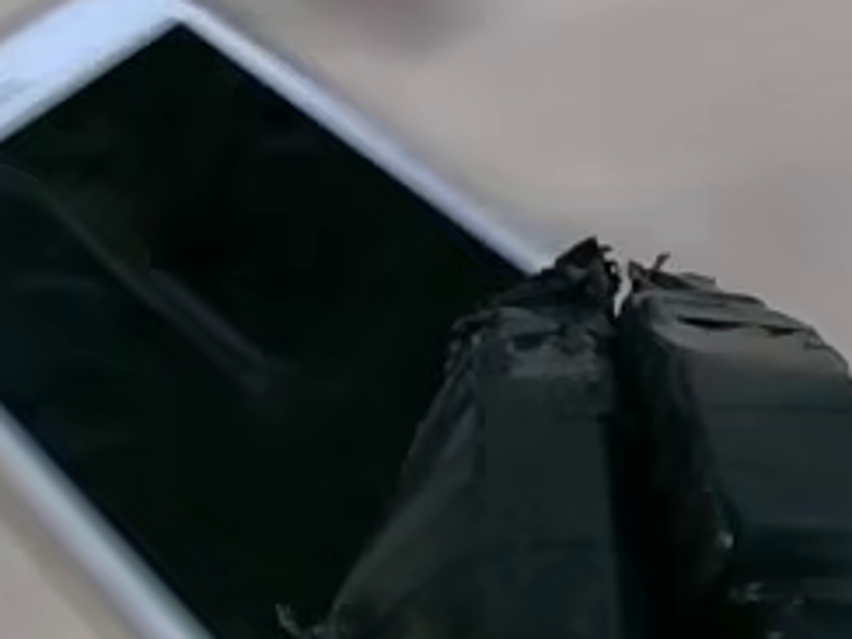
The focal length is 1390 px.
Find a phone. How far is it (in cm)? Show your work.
Location: (172, 284)
Edges: (11, 508), (427, 173)
Size in pixels = √((427 − 11)² + (508 − 173)²) = 534 px
Physical size ≈ 6.0 cm
Depth = focal length × physical size ÷ size in pixels = 1390 × 6.0 ÷ 534 = 15.6 cm
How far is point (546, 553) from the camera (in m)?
0.063
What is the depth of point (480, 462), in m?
0.069
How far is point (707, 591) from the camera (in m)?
0.063
